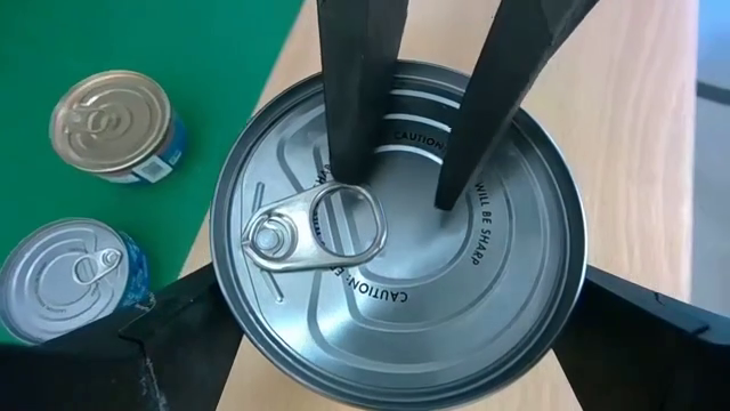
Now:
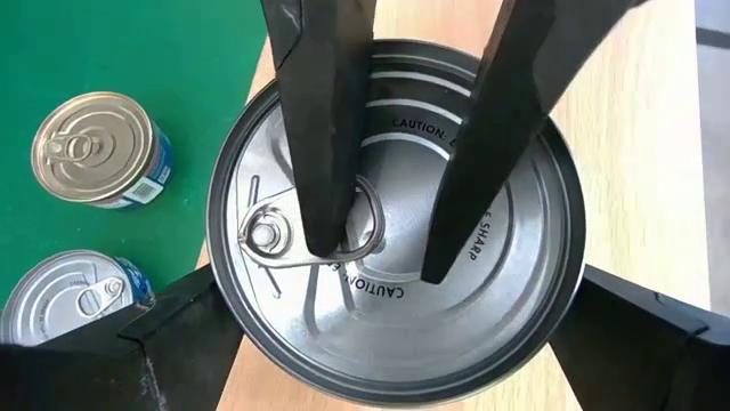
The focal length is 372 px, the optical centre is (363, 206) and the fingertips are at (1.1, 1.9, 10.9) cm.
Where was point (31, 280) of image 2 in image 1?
[31, 242]
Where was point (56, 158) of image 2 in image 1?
[74, 127]
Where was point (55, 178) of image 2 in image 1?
[70, 146]
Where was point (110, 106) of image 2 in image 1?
[132, 85]
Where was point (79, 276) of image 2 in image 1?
[79, 243]
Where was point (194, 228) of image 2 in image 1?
[198, 210]
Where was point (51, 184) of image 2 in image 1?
[66, 151]
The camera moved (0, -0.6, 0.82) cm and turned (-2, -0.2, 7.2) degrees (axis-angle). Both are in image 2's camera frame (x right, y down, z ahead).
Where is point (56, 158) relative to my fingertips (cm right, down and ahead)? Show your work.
Match in image 1: (74, 127)
Lens distortion: small, but the shift is too small to rely on once the turn is undone
Depth: about 24.9 cm
Right of the camera: about -20.9 cm
Down from the camera: about -3.3 cm
From the fingertips = (right, down, depth) - fingertips = (-20.9, -3.3, 24.9) - (1.1, 1.9, 10.9) = (-22.0, -5.2, 14.0) cm
Between the fingers? no
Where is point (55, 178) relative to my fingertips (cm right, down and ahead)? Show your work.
Match in image 1: (70, 146)
Lens distortion: small
Corrected for the turn = (70, 146) rotated by (2, 0.2, -7.2) degrees = (65, 170)
Disparity in x = 65 - 55 = 10 px
Pixels from centre = 65 - 363 = -298 px
Depth = (focal length * move right - pixels from centre * move ahead) / disparity = (372 * 0 - (-298) * 0.82) / 10 = (0 - (-244.36)) / 10 = 244.36 / 10 = 24.4 cm
Right of the camera: about -20.5 cm
Down from the camera: about -1.8 cm
From the fingertips = (right, down, depth) - fingertips = (-20.5, -1.8, 24.4) - (1.1, 1.9, 10.9) = (-21.6, -3.7, 13.5) cm
Between the fingers? no
